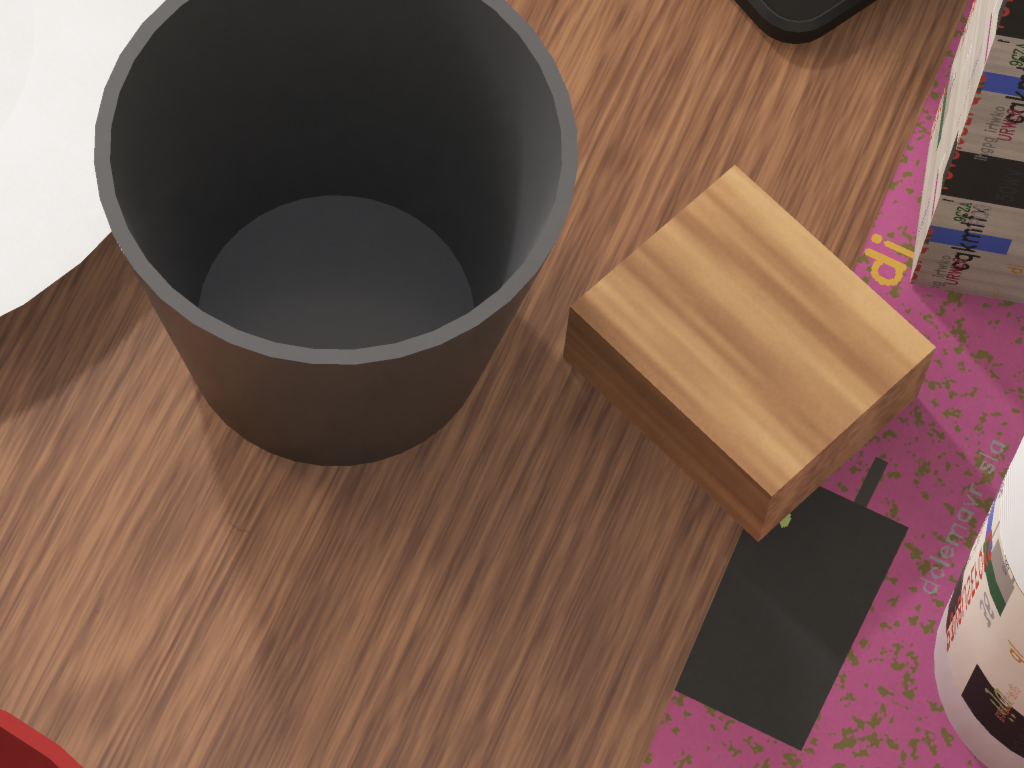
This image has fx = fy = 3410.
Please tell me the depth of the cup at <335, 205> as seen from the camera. 28.0 in
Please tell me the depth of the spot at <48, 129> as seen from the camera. 27.9 in
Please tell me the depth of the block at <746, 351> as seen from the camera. 26.7 in
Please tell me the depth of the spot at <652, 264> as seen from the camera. 27.0 in
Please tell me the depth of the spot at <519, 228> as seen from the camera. 26.2 in
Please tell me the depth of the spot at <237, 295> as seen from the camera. 27.6 in
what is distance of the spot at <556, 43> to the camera 28.9 in
